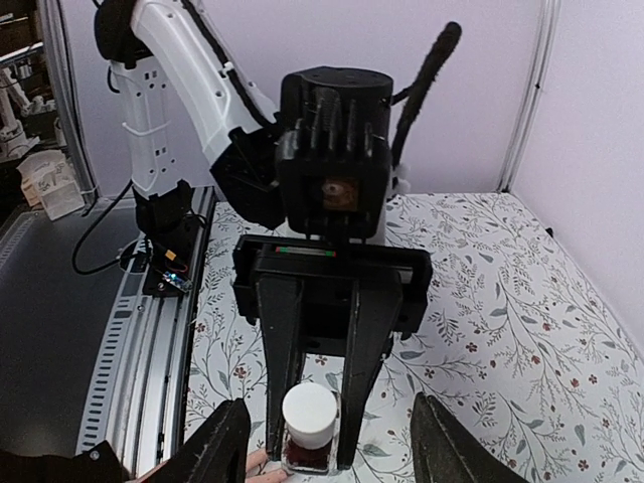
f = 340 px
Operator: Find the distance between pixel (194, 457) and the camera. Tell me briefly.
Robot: 6.3 centimetres, roughly.
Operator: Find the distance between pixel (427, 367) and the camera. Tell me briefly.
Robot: 40.9 centimetres, roughly.
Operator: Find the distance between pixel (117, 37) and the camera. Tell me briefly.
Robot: 26.7 centimetres, roughly.
